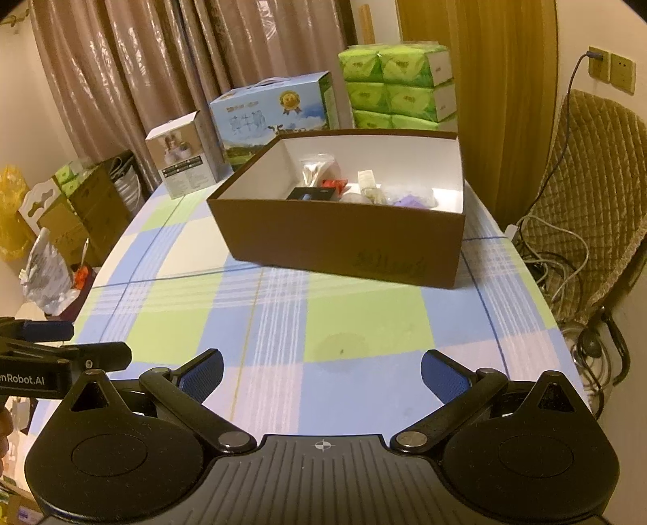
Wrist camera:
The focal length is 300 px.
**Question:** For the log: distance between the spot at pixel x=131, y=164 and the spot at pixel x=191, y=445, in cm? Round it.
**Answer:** 184 centimetres

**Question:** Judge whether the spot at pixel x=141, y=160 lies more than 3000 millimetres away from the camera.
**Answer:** No

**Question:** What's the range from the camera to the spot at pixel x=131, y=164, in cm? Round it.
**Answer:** 143 centimetres

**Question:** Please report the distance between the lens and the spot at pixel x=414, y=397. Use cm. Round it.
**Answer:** 27 centimetres

